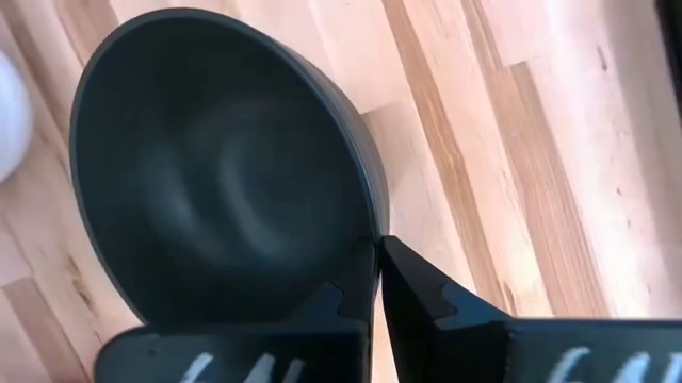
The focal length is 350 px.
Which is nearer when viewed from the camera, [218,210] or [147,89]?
[147,89]

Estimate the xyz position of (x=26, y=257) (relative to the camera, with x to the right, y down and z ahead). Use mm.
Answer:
(-293, 59, 313)

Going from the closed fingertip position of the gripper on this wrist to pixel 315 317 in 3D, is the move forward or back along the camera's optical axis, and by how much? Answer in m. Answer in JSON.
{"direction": "back", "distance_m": 0.050}

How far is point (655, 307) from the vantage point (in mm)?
234

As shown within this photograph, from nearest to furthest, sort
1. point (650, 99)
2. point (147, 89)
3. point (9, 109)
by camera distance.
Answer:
point (147, 89) < point (650, 99) < point (9, 109)

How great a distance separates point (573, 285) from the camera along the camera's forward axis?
240mm

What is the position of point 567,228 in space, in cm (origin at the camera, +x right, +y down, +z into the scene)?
(15.0, 2.4, 23.3)

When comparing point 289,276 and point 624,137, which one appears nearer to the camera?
point 289,276

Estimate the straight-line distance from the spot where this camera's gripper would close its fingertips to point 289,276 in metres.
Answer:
0.088

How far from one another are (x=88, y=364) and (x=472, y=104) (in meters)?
0.410

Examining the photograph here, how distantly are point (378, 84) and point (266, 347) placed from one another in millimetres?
220

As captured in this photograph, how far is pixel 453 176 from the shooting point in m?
0.238

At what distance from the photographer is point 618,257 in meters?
0.232

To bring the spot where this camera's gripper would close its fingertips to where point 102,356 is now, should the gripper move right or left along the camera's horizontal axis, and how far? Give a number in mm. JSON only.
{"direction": "left", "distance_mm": 36}

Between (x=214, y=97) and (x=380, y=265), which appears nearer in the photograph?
(x=380, y=265)

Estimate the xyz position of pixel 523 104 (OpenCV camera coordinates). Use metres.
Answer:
(0.114, -0.057, 0.222)

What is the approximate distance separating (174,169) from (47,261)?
0.233m

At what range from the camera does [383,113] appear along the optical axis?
0.778 ft

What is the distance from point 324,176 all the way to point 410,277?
114mm

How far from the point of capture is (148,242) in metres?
0.169

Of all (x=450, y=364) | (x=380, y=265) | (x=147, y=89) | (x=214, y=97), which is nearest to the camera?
(x=450, y=364)

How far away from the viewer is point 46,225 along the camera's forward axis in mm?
302

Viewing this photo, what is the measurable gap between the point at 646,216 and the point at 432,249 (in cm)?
13.9

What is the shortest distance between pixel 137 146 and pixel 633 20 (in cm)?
28.5

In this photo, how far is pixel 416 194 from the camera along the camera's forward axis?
24.5 cm

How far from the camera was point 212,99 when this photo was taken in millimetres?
179

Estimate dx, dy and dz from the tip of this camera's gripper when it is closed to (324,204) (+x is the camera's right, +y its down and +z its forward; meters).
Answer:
(-0.023, -0.012, 0.076)
